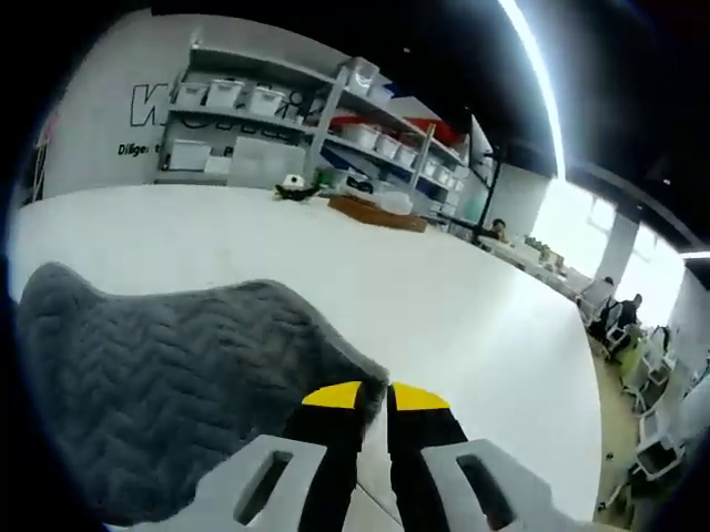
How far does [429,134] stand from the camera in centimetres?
272.1

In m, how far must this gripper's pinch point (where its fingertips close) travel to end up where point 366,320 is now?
0.11

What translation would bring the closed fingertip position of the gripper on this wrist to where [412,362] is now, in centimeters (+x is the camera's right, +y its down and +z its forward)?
(2.7, 2.0, 6.3)

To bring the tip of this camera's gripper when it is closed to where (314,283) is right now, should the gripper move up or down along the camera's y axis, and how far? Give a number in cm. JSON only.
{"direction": "up", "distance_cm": 4.7}

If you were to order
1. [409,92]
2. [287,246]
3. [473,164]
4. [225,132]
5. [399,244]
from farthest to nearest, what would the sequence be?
1. [409,92]
2. [225,132]
3. [473,164]
4. [399,244]
5. [287,246]

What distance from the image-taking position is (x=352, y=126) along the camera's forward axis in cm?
229.3

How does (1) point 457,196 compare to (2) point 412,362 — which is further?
(1) point 457,196

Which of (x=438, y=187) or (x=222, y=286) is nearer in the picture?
(x=222, y=286)

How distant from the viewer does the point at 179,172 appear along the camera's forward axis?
130.5cm

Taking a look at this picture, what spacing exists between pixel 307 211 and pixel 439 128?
4281 millimetres

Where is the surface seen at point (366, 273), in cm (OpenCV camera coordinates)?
(-0.2, -0.4, 35.0)

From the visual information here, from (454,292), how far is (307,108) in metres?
2.77

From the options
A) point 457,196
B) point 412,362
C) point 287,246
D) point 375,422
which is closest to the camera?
point 375,422

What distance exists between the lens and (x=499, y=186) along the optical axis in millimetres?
4519

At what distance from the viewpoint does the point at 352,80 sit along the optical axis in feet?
5.80

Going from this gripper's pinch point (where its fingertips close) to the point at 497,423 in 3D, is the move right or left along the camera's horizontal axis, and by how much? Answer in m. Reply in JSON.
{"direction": "right", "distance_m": 0.092}

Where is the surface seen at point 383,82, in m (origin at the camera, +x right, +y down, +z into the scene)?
(0.227, -2.834, 2.566)

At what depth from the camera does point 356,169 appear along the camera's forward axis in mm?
3095

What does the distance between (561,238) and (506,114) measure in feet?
9.18

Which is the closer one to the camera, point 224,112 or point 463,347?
point 463,347

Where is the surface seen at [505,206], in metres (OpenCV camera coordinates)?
(3.094, -1.557, 4.472)

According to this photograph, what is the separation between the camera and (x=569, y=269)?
3494mm

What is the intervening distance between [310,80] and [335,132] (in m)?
0.96

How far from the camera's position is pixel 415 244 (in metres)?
0.67

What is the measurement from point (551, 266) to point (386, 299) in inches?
104.62

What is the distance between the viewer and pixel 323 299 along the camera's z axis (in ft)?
0.81

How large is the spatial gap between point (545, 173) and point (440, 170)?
2801 millimetres
